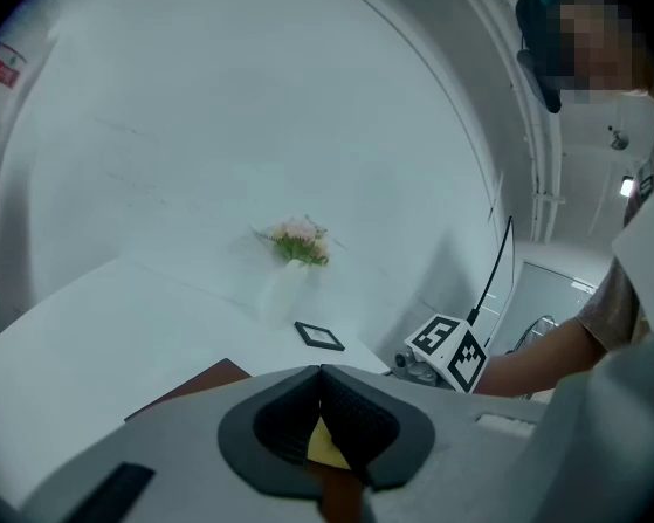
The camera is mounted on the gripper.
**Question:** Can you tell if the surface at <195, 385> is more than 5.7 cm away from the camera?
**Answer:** Yes.

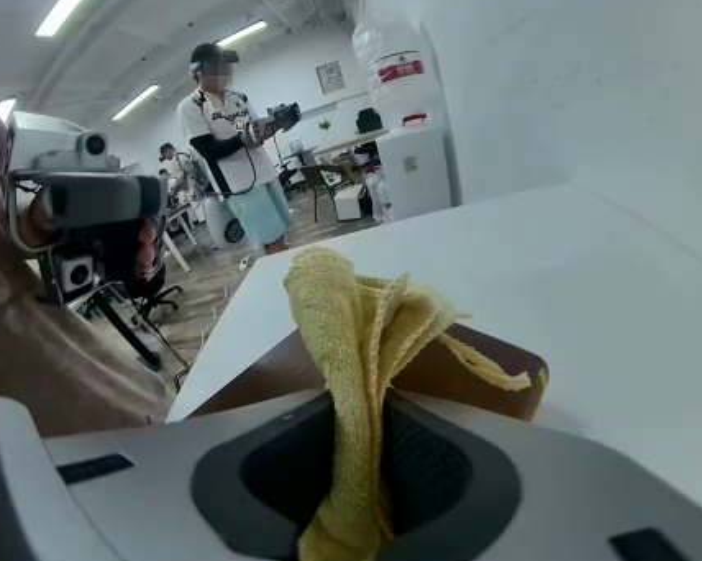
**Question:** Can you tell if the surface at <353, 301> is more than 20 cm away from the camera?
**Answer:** No.

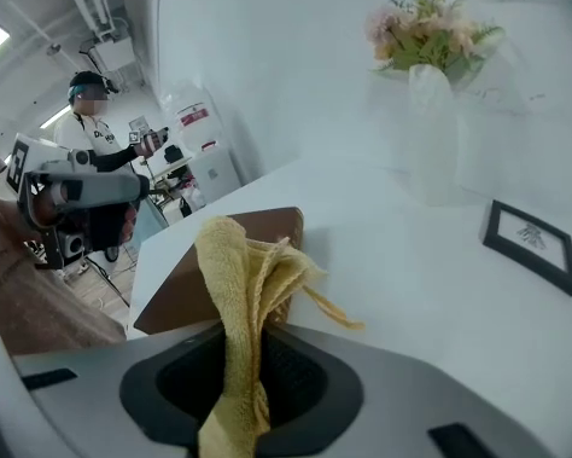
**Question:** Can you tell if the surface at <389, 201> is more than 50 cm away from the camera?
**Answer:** No.

